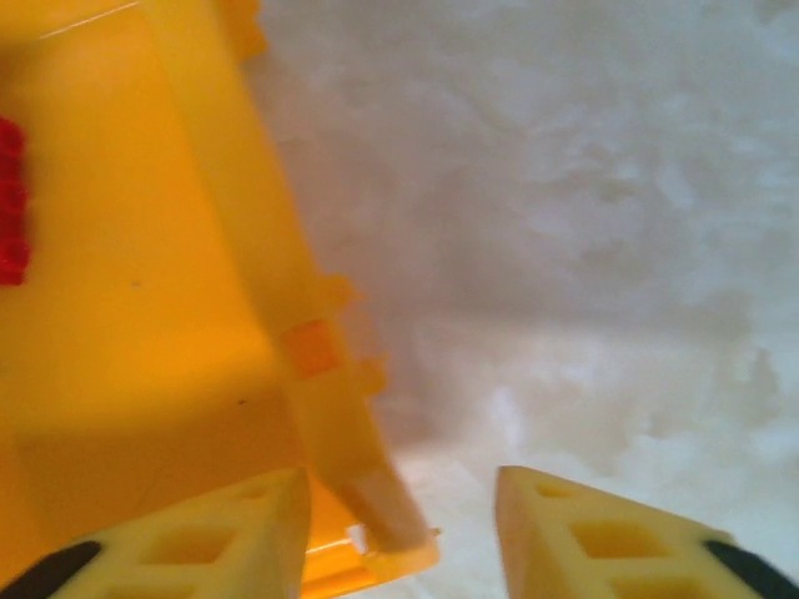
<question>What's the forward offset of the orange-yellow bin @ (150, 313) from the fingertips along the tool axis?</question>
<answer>about 5.8cm</answer>
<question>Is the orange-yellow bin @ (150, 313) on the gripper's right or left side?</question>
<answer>left</answer>
